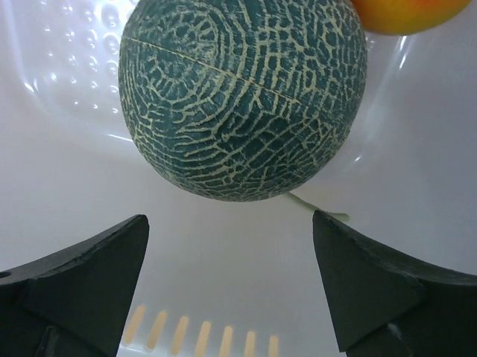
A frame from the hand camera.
Input: If the green netted melon @ [242, 97] and the orange-yellow fruit @ [402, 11] traded places in a tray, with the green netted melon @ [242, 97] moving to where the orange-yellow fruit @ [402, 11] is, which way in the image would the green netted melon @ [242, 97] move, right or left?
Output: Right.
Input: If the green netted melon @ [242, 97] were pushed straight toward the orange-yellow fruit @ [402, 11], which way would it move from the camera's view, right or left?
Output: Right.
